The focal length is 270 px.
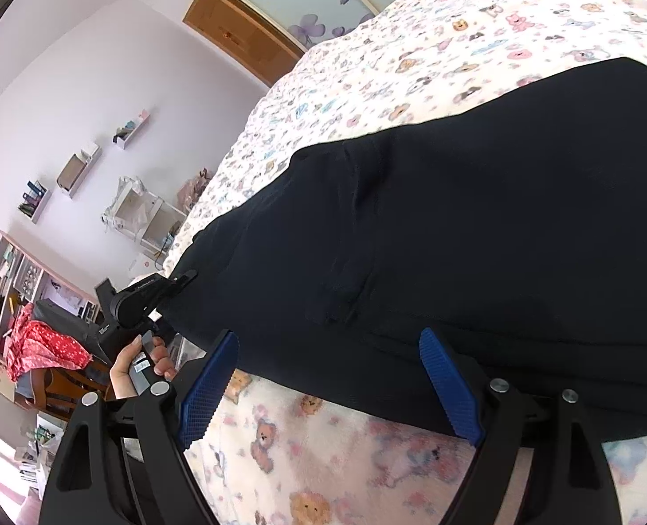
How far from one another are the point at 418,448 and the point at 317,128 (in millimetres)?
467

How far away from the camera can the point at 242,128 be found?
265.0 centimetres

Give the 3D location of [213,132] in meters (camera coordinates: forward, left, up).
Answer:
(2.413, 1.133, 1.325)

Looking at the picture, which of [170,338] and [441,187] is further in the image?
[170,338]

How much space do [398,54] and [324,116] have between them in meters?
0.179

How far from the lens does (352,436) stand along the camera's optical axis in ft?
0.417

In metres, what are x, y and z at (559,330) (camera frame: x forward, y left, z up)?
(0.077, -0.096, -0.028)

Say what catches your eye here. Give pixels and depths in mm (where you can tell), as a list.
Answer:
- red cloth (42,351)
- bear-print blanket (419,59): 291 mm

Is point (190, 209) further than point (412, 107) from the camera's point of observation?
Yes

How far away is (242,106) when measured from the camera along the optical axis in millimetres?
2652

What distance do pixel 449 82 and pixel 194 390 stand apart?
319 mm

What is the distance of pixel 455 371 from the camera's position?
0.252ft

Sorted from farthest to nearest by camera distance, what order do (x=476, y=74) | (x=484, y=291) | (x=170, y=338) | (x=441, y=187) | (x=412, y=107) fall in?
(x=170, y=338) → (x=412, y=107) → (x=476, y=74) → (x=441, y=187) → (x=484, y=291)

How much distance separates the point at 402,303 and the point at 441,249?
0.036 metres

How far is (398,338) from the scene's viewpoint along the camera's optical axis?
0.135 m

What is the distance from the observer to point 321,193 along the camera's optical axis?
232 mm

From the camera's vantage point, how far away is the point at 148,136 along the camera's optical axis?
76.18 inches

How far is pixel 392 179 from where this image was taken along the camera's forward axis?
0.184 metres
